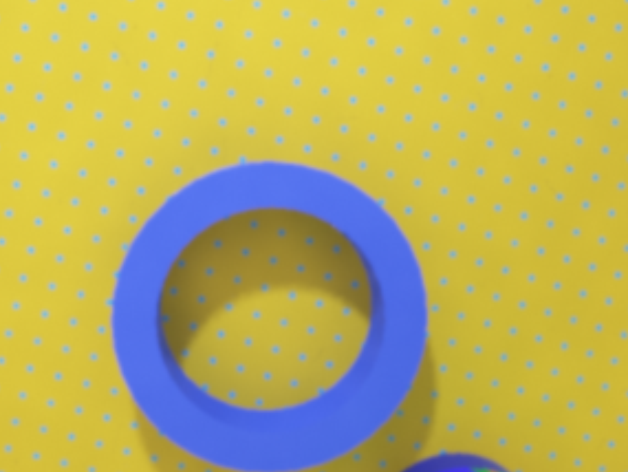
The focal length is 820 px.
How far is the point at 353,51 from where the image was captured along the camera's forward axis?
0.938 ft

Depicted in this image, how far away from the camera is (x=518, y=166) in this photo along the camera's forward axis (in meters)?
0.297

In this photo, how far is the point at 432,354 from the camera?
300 mm

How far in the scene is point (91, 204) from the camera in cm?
28.1

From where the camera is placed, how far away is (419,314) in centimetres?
27.3

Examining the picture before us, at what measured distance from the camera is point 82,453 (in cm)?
28.9

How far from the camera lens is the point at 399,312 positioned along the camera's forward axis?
0.894 feet
